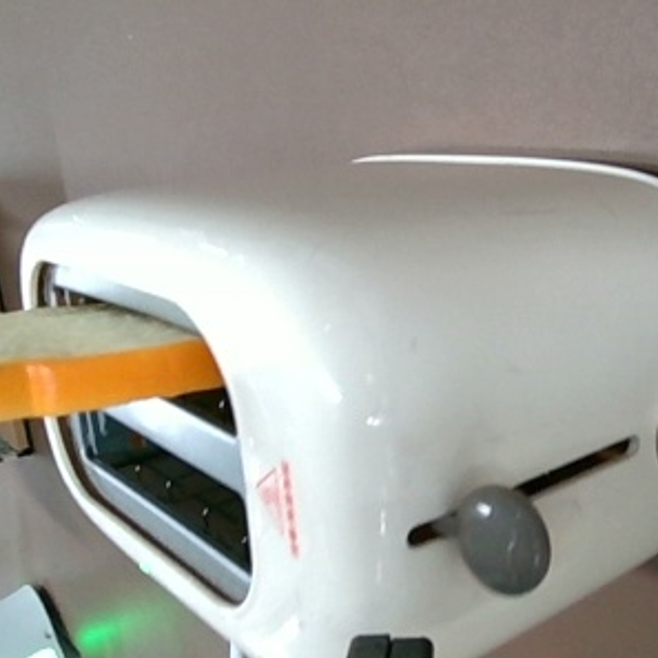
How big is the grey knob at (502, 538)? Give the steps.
Actual size ≈ 2.3 cm
Endpoints: (470, 495), (537, 583)
Size in the image = √((537 − 470)² + (583 − 495)²) = 111 px
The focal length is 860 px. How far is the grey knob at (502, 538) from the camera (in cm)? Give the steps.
Depth = focal length × actual size ÷ size in the image = 860 × 2.3 ÷ 111 = 17.8 cm
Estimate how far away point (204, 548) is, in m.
0.257
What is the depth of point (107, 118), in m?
0.618
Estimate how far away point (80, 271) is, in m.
0.272
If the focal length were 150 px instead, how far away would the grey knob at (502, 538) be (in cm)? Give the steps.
Depth = focal length × actual size ÷ size in the image = 150 × 2.3 ÷ 111 = 3.1 cm
